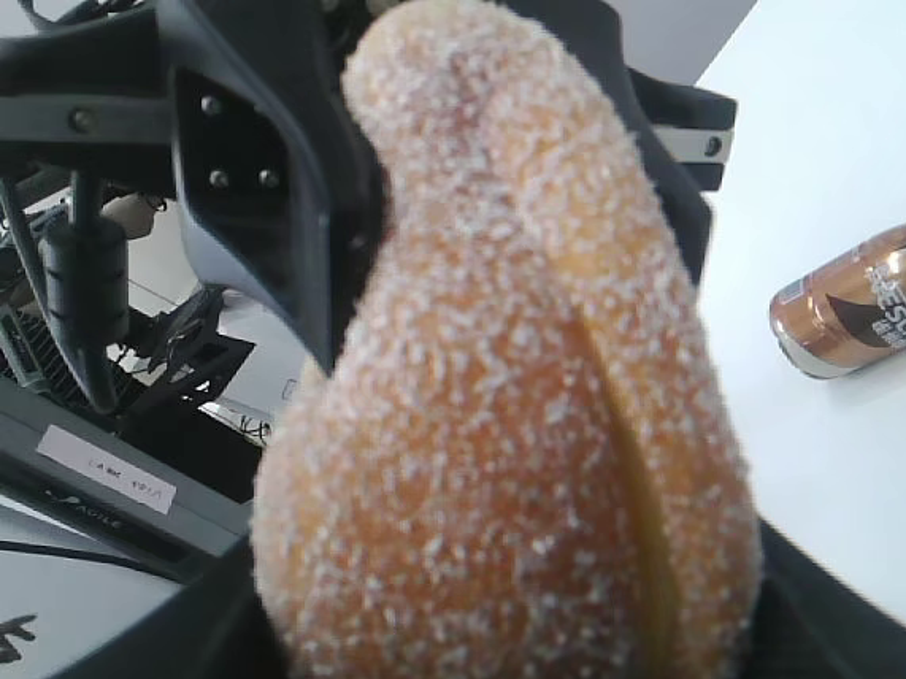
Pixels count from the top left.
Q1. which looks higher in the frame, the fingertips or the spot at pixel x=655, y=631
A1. The fingertips are higher in the frame.

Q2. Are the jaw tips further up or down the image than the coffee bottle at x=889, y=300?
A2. The jaw tips are further down in the image.

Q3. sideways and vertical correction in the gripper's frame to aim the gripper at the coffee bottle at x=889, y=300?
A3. It's 19.9 centimetres to the right and 6.6 centimetres down in the gripper's frame.

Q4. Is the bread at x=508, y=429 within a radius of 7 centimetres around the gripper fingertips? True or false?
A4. True.

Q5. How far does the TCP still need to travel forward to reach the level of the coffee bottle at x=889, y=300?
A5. Something like 26.4 centimetres.

